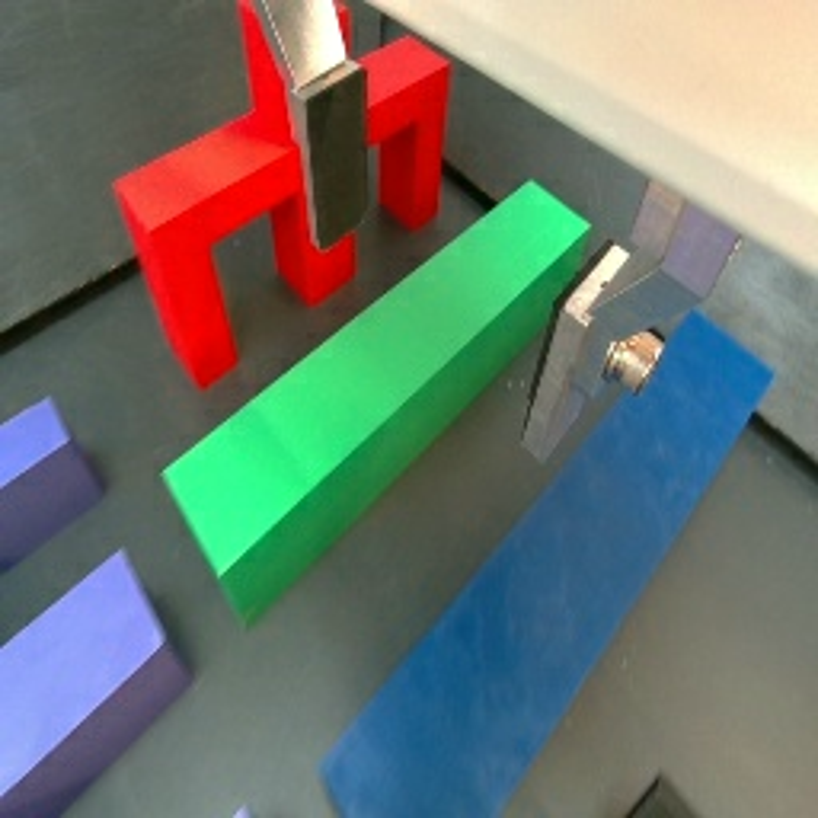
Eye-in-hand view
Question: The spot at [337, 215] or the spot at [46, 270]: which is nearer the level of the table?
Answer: It's the spot at [46, 270].

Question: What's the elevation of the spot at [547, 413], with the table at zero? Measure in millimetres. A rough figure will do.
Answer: It's 79 mm up.

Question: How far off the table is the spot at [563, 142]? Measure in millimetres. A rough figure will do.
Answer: It's 36 mm up.

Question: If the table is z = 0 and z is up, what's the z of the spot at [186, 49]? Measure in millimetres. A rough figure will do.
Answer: It's 54 mm up.

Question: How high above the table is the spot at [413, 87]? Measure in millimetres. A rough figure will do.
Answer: Its height is 64 mm.

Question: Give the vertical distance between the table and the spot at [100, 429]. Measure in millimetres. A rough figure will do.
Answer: Its height is 0 mm.

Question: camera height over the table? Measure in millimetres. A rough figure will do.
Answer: It's 181 mm up.

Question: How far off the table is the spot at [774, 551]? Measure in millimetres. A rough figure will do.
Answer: Its height is 0 mm.

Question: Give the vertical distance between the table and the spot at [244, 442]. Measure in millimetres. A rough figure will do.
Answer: Its height is 36 mm.

